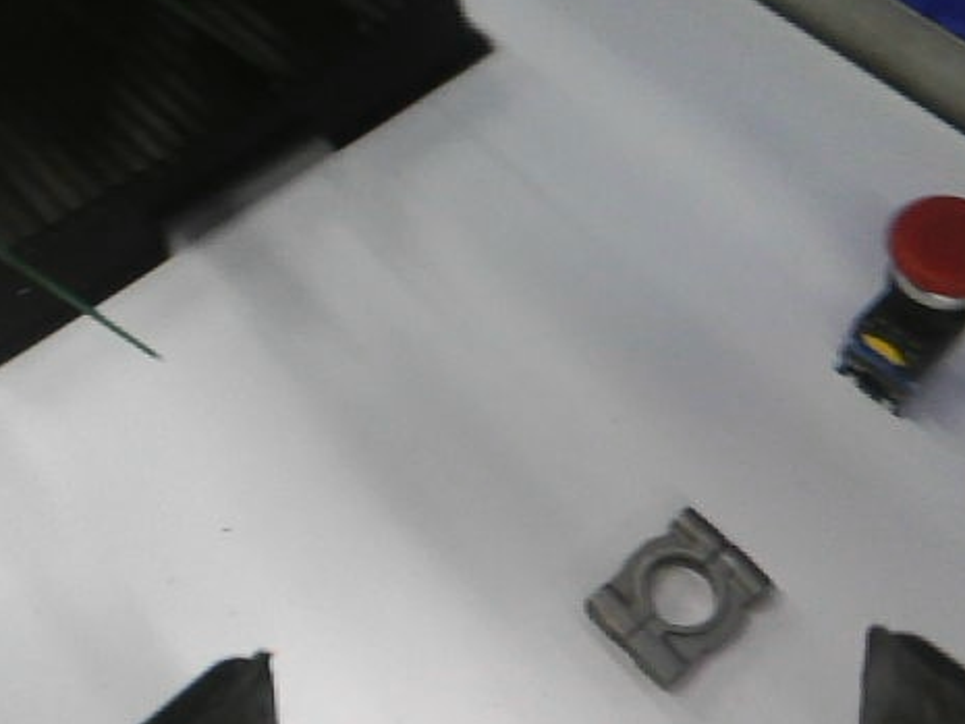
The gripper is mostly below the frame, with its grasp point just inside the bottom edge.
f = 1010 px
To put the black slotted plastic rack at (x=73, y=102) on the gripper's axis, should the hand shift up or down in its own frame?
up
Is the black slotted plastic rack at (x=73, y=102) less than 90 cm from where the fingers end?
yes
